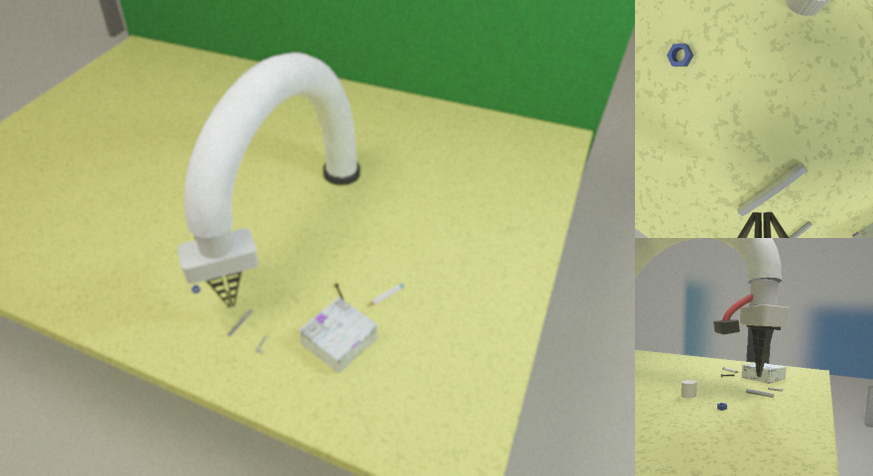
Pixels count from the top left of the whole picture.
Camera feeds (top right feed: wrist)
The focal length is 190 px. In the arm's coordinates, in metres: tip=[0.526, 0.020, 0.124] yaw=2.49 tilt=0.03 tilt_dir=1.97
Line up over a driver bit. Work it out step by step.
Driver bit: pixel (772, 190)
Going straight down, the gripper lands at: (760, 179)
Gap right in the picture ~ 0.009 m
Gap up in the picture ~ -0.006 m
Picture right, in the arm's axes = (cos(yaw), sin(yaw)) = (cos(2.49), sin(2.49)) = (-0.795, 0.606)
Picture up, in the arm's axes = (-sin(yaw), cos(yaw)) = (-0.606, -0.795)
Move = gap right * picture right + gap up * picture up = 0.009 * (-0.795, 0.606) + (-0.006) * (-0.606, -0.795) = (-0.004, 0.010) m
Goal = tip + move = (0.526, 0.020) + (-0.004, 0.010) = (0.522, 0.030) m
Length of the move = sqrt((-0.004)**2 + 0.010**2) = 0.011 m
Lined up to begin with (within 0.02 m)? 0.011 < 0.02, so yes
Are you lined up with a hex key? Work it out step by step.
Hex key: pixel (801, 230)
Going straight down, the gripper lands at: (760, 179)
Gap right in the picture ~ 0.038 m
Gap up in the picture ~ -0.059 m
Picture right, in the arm's axes = (cos(yaw), sin(yaw)) = (cos(2.49), sin(2.49)) = (-0.795, 0.606)
Picture up, in the arm's axes = (-sin(yaw), cos(yaw)) = (-0.606, -0.795)
Move = gap right * picture right + gap up * picture up = 0.038 * (-0.795, 0.606) + (-0.059) * (-0.606, -0.795) = (0.006, 0.070) m
Goal = tip + move = (0.526, 0.020) + (0.006, 0.070) = (0.532, 0.090) m
Length of the move = sqrt(0.006**2 + 0.070**2) = 0.070 m
Lined up (within 0.02 m)? 0.070 >= 0.02, so no
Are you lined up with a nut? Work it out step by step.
Nut: pixel (674, 53)
Going straight down, the gripper lands at: (760, 179)
Gap right in the picture ~ -0.061 m
Gap up in the picture ~ 0.100 m
Picture right, in the arm's axes = (cos(yaw), sin(yaw)) = (cos(2.49), sin(2.49)) = (-0.795, 0.606)
Picture up, in the arm's axes = (-sin(yaw), cos(yaw)) = (-0.606, -0.795)
Move = gap right * picture right + gap up * picture up = -0.061 * (-0.795, 0.606) + 0.100 * (-0.606, -0.795) = (-0.012, -0.116) m
Goal = tip + move = (0.526, 0.020) + (-0.012, -0.116) = (0.514, -0.096) m
Length of the move = sqrt((-0.012)**2 + (-0.116)**2) = 0.117 m
Lined up (within 0.02 m)? 0.117 >= 0.02, so no
